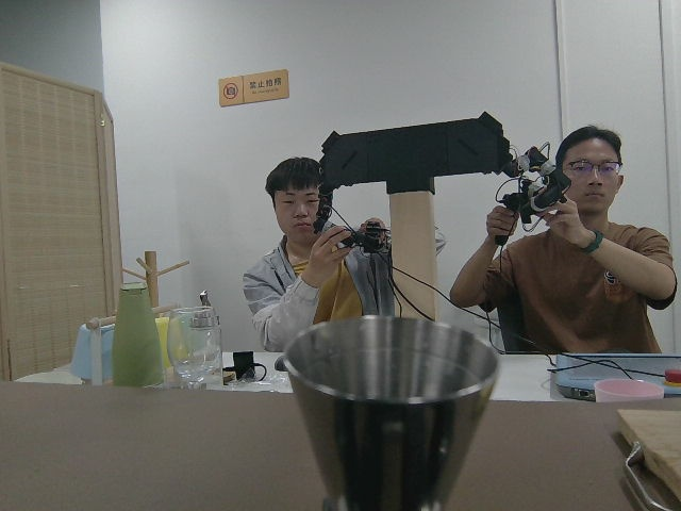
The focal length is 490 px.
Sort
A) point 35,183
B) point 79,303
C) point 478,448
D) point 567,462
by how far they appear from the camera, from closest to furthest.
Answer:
point 567,462
point 478,448
point 35,183
point 79,303

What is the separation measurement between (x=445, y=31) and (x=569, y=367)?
1926 millimetres

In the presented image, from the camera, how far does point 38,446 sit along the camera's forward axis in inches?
17.80

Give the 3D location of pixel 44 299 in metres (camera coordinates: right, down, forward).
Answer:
(-1.020, 0.142, 1.697)

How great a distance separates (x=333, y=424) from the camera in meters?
0.224

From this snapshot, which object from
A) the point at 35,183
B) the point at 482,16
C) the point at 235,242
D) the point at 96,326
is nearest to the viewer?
the point at 96,326

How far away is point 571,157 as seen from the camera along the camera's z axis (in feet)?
4.512

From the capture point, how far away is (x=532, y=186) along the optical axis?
112.0cm

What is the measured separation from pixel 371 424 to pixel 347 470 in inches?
1.15

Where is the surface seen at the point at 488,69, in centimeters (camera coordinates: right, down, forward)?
(68.4, -87.3, 229.0)

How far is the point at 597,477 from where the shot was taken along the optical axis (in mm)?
342

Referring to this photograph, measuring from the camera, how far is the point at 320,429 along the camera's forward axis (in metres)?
0.232

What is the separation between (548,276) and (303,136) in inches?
59.34

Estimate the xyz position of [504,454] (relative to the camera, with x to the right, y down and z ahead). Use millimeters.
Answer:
(129, 154, 388)

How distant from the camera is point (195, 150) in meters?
2.684

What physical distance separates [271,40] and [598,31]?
1546 mm

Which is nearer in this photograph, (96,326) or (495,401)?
(495,401)

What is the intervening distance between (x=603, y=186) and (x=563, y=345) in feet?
1.475

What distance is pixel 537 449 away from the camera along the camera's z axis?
15.42 inches

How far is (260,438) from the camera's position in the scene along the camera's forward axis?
44.8cm

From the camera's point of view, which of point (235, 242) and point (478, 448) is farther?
point (235, 242)

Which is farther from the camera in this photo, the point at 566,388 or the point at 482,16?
the point at 482,16

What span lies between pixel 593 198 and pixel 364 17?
1598mm
